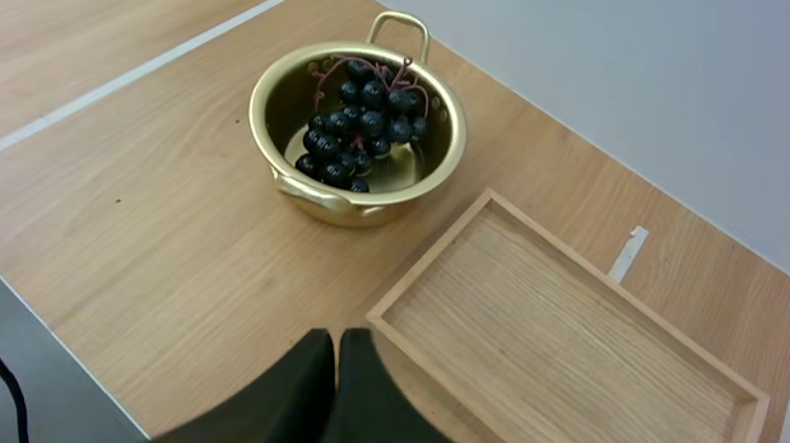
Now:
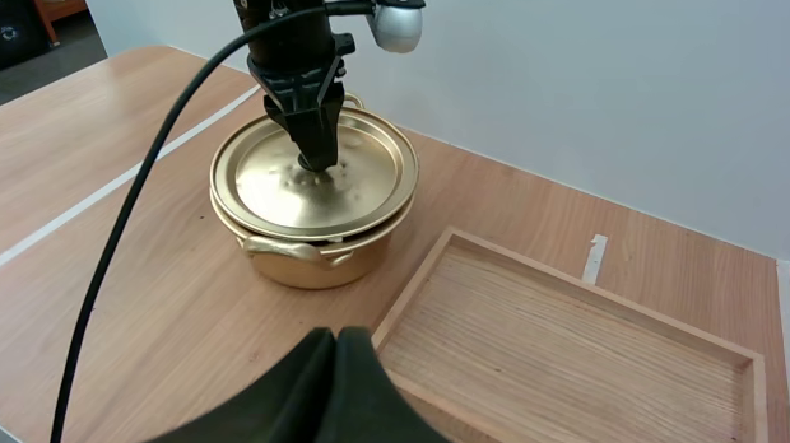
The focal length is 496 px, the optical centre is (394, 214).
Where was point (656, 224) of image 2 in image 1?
[704, 229]
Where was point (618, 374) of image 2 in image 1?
[618, 382]
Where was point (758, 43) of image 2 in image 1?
out of view
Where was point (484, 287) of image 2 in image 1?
[509, 261]
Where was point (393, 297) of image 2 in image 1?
[415, 250]
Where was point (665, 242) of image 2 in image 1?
[707, 251]
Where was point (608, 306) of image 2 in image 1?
[629, 310]
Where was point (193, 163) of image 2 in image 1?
[236, 56]
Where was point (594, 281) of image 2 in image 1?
[621, 279]
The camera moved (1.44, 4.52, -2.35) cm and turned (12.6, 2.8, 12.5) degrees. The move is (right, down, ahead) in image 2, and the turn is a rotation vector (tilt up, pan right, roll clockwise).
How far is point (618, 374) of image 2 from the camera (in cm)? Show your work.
In image 1: (618, 382)
Lens distortion: small
With the camera's turn undone = (618, 382) rotated by (-12.6, -2.8, -12.5) degrees = (654, 452)
Disparity in y = 452 - 374 = 78 px
Pixels from centre = 452 - 214 = 238 px
Depth = (focal length * move down - pixels from centre * move ahead) / disparity = (496 * 4.52 - 238 * (-2.35)) / 78 = (2241.92 - (-559.3)) / 78 = 2801.22 / 78 = 35.9 cm
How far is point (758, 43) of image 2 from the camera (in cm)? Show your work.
In image 1: out of view, so can't triangulate
Depth by eye ≈ 37.6 cm
